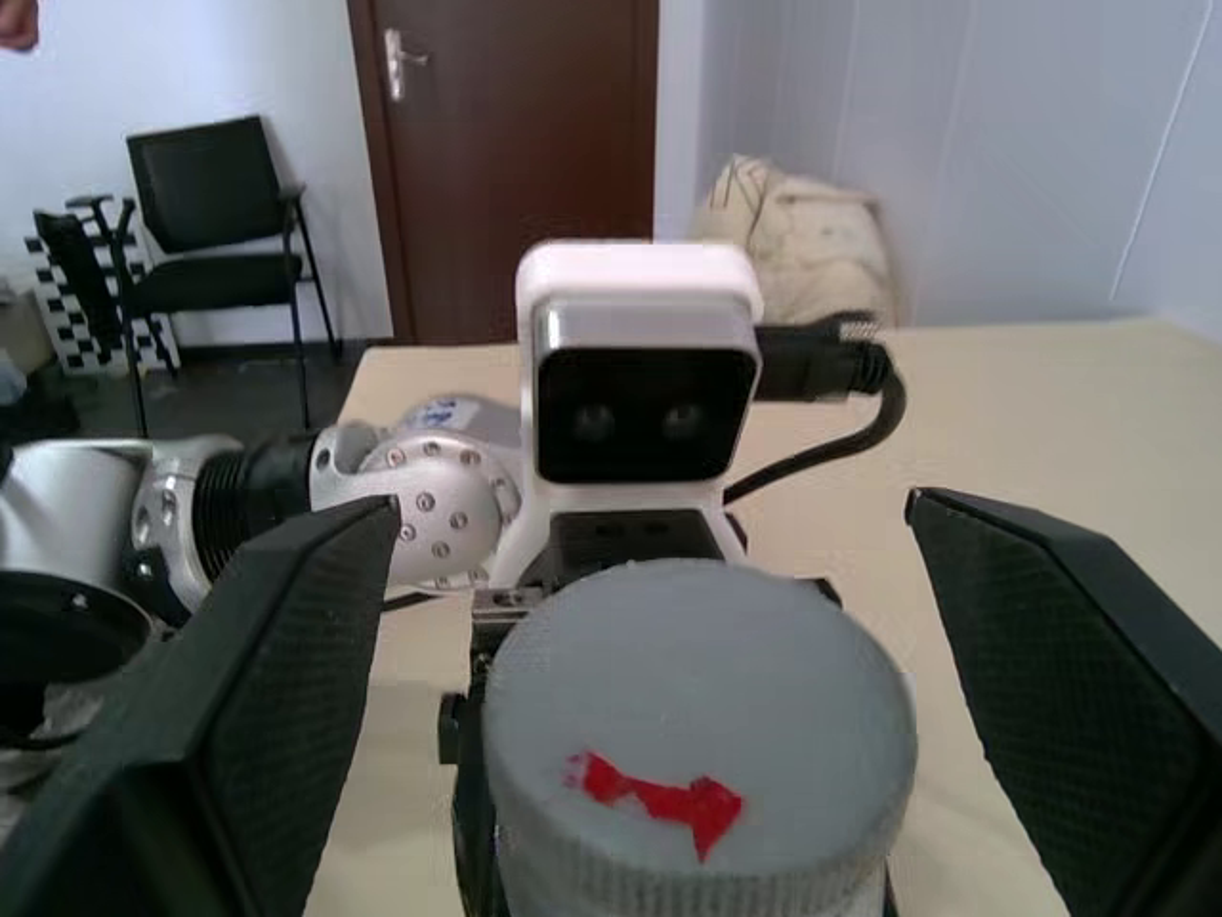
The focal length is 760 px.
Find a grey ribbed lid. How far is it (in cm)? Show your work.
Position in the image: (680, 669)
Edges: (485, 738), (915, 738)
Apparent size = 915 - 485 = 430 px
True size ≈ 4.2 cm
Distance = focal length · true size / apparent size = 760 · 4.2 / 430 = 7.4 cm
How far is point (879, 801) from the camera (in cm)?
6.7
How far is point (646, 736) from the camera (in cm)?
7.3
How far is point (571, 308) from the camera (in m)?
0.133
